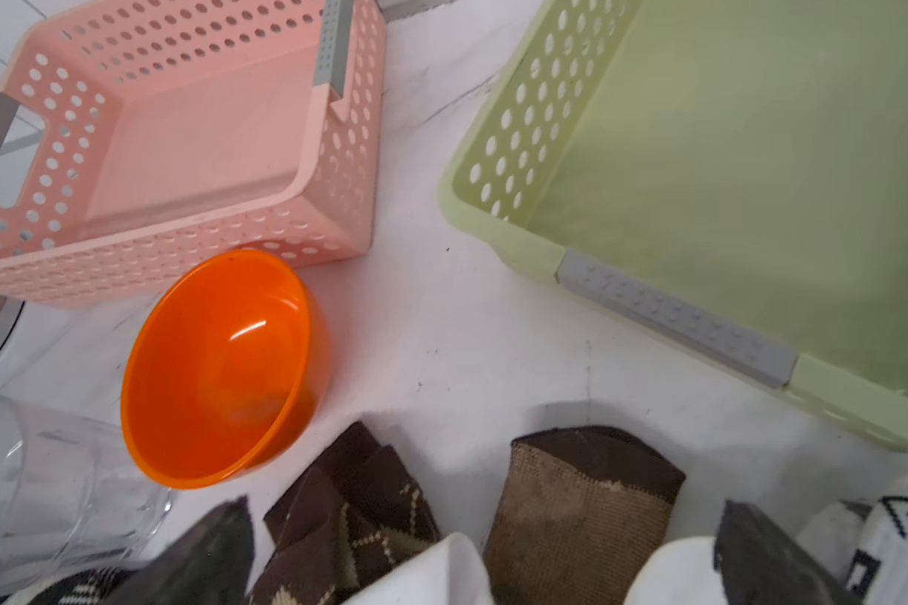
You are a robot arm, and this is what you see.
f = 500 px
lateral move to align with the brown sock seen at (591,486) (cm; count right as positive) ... +4
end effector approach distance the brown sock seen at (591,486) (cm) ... 8
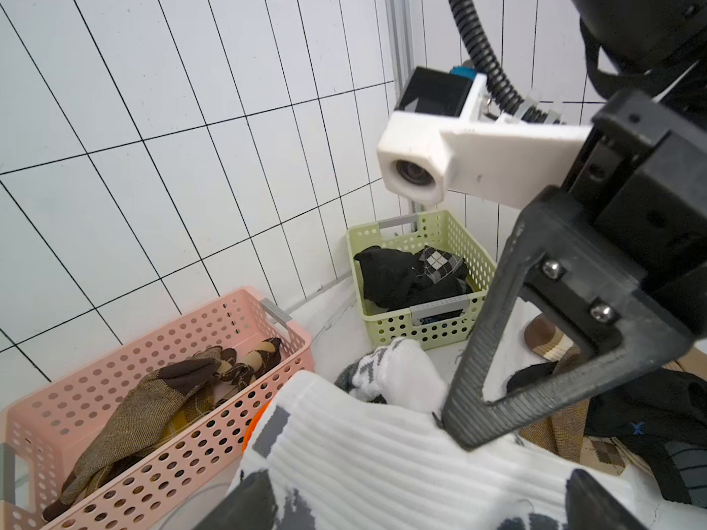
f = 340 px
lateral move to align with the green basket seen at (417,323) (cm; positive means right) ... +2
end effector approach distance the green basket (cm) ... 34
